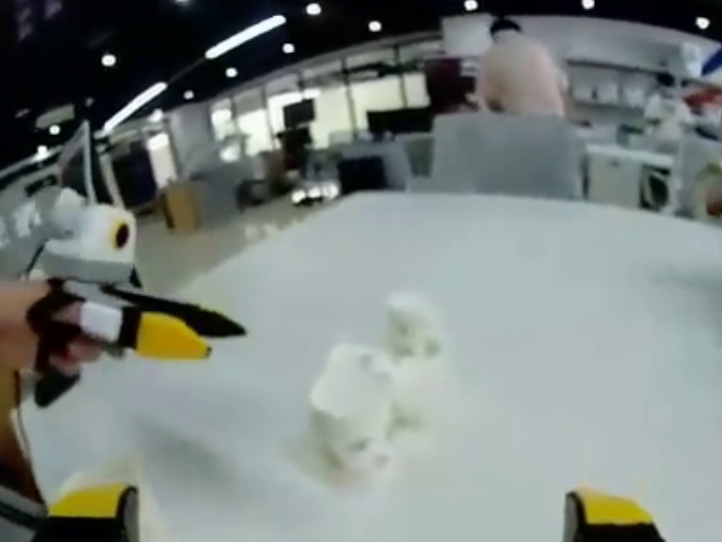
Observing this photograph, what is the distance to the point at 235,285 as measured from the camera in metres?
0.684

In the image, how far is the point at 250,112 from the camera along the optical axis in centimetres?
567.1

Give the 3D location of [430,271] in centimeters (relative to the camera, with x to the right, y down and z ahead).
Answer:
(11.5, 0.0, 60.6)

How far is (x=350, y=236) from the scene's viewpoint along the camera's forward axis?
33.21 inches

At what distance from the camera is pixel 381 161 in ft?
14.299

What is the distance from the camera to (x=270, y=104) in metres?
5.600

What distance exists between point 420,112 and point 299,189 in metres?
1.950

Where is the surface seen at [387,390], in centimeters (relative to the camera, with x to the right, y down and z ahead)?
(1.9, 8.3, 25.0)

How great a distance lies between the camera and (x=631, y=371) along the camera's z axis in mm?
311

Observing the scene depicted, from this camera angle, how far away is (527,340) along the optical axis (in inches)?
15.55

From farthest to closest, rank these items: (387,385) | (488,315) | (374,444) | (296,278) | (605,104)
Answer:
(605,104) > (296,278) > (488,315) > (387,385) > (374,444)

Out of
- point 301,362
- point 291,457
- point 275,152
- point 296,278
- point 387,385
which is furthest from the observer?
point 275,152

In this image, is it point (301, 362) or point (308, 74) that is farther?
point (308, 74)

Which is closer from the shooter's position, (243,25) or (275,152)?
(243,25)

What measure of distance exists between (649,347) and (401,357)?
30.9 centimetres

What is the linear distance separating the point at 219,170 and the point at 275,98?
1.702 m

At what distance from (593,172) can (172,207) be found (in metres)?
5.061

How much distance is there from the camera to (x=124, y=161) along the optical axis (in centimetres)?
494.2

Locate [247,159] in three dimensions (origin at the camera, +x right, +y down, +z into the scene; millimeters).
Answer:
(-1595, -1638, 5012)

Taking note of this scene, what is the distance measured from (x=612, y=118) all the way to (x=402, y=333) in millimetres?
4903

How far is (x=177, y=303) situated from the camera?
30.8 cm

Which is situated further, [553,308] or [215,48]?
[215,48]

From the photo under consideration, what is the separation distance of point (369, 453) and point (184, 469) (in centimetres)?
18.7
